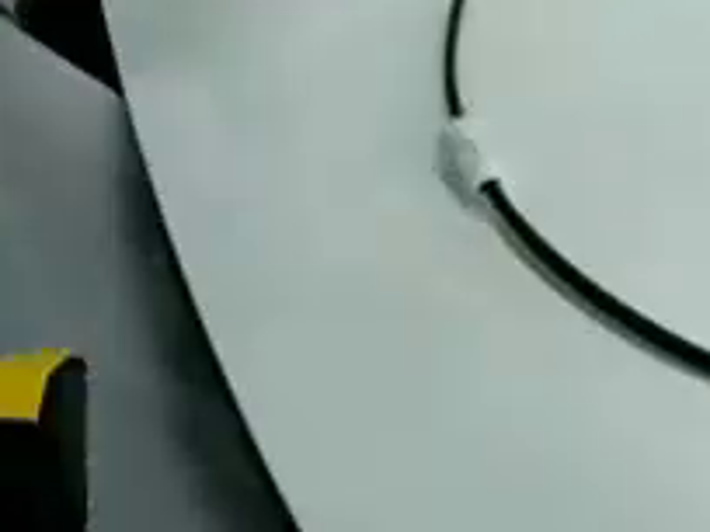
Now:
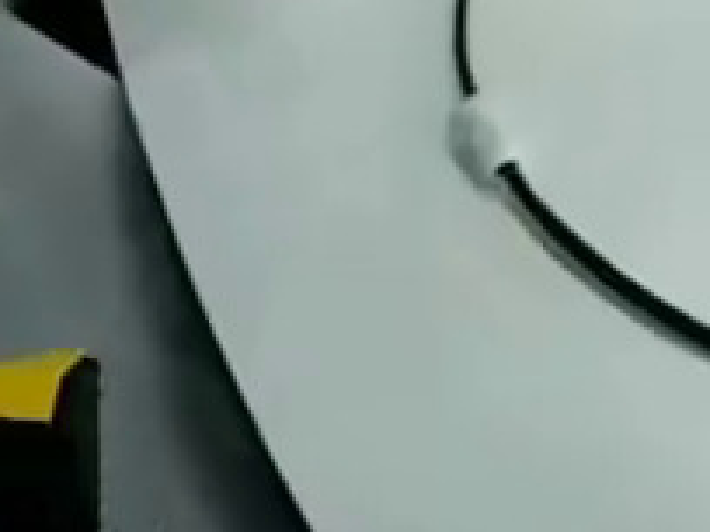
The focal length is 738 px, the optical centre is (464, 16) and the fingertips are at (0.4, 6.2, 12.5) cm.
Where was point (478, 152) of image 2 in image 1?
[464, 170]
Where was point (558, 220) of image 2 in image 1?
[538, 236]
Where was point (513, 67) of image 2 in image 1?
[500, 90]
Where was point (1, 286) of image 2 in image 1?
[3, 294]
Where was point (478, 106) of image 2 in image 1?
[464, 126]
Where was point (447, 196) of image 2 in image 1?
[433, 213]
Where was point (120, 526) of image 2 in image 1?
out of view
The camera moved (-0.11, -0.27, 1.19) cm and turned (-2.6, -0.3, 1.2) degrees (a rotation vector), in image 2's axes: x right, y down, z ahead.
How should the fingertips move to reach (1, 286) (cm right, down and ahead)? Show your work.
In image 1: (3, 294)
Lens distortion: too large to triangulate
Depth ≈ 22.8 cm
Right of the camera ≈ -17.7 cm
Down from the camera ≈ 10.4 cm
Offset = (right, down, depth) − fingertips = (-17.7, 10.4, 22.8) − (0.4, 6.2, 12.5) = (-18.1, 4.2, 10.3) cm
Between the fingers? no
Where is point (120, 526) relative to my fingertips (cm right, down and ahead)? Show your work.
In image 1: out of view, so can't triangulate
Depth ≈ 17.3 cm
Right of the camera ≈ -10.9 cm
Down from the camera ≈ 16.2 cm
Offset = (right, down, depth) − fingertips = (-10.9, 16.2, 17.3) − (0.4, 6.2, 12.5) = (-11.3, 10.0, 4.8) cm
Between the fingers? no
